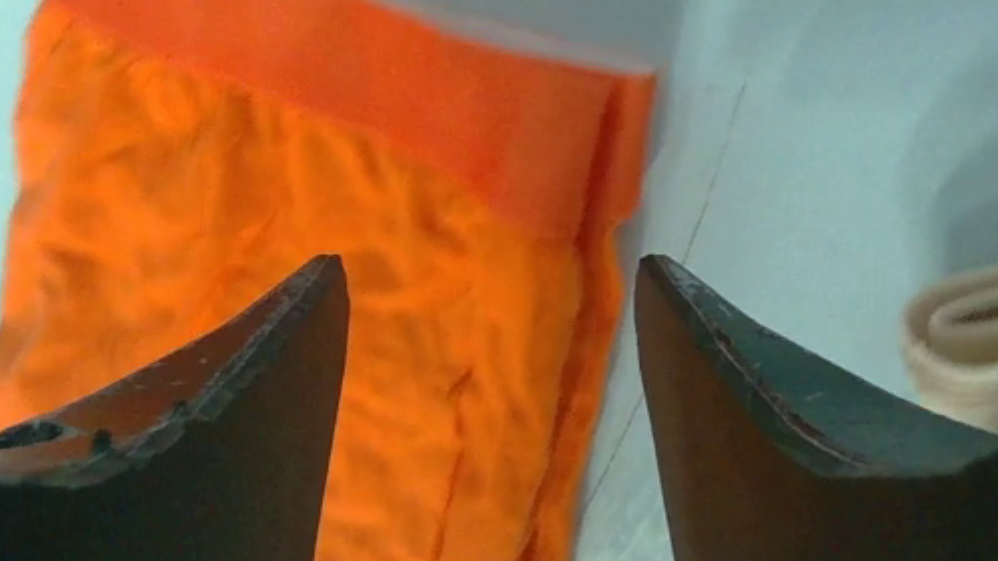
Query: How far must the jaws travel forward to reach the level of the underwear seen at (x=265, y=125) (centimetres)? Number only.
Result: 5.5
